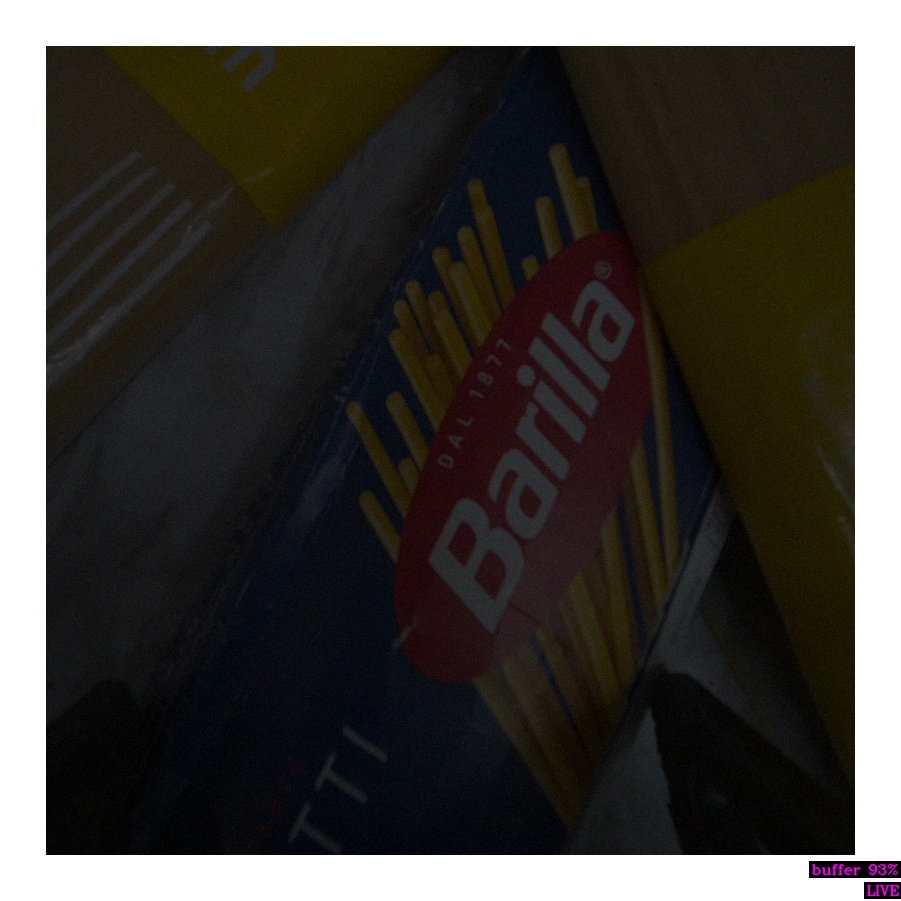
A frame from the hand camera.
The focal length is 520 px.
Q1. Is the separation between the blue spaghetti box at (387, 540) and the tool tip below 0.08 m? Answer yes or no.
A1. yes

